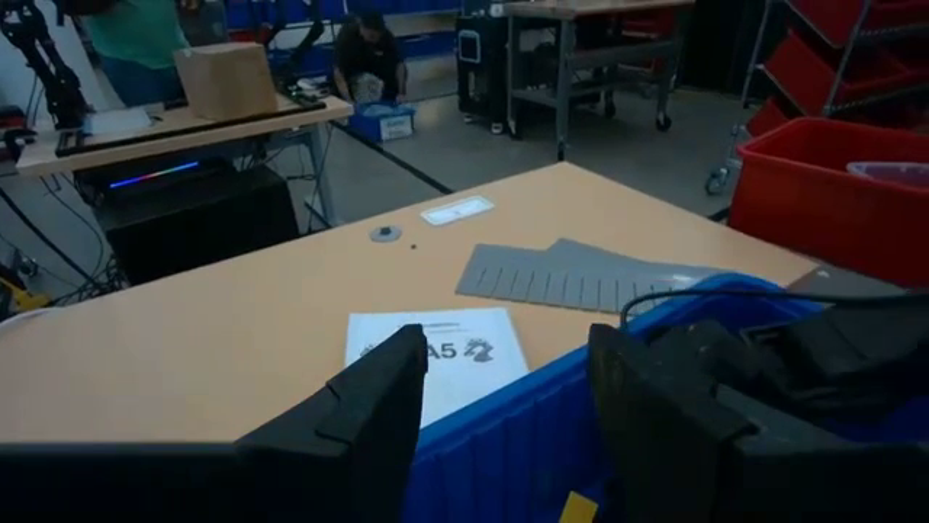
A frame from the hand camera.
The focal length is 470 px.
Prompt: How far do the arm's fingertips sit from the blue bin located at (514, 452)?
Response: 33.7 centimetres

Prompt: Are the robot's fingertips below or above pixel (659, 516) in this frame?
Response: above

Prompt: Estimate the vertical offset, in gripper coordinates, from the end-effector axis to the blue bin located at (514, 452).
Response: down: 24.0 centimetres

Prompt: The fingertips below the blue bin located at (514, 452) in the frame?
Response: no

